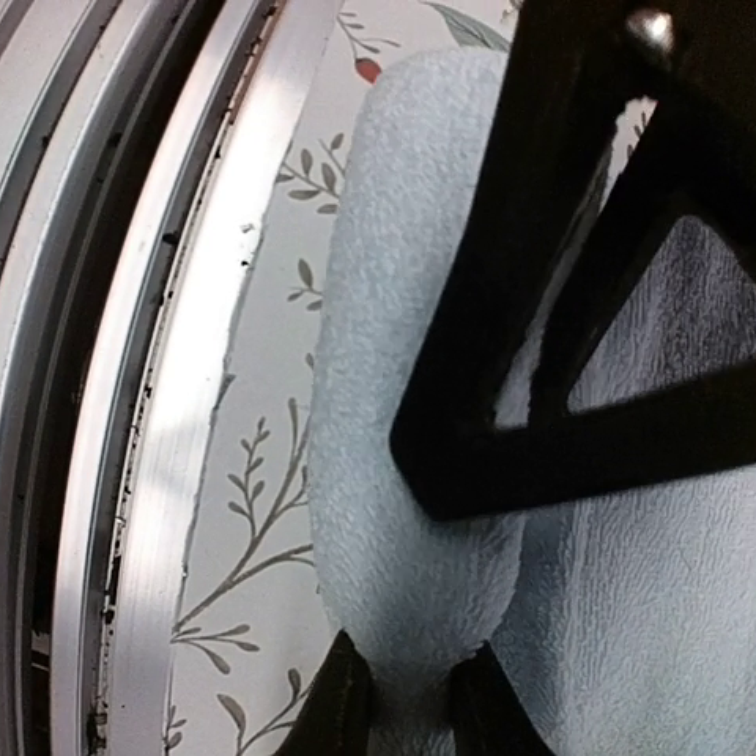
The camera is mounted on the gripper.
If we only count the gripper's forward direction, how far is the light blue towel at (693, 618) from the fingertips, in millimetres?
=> Around 23mm
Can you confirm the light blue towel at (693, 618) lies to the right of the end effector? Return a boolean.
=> True
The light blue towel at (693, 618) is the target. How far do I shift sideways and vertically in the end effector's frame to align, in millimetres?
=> 81mm right and 30mm down
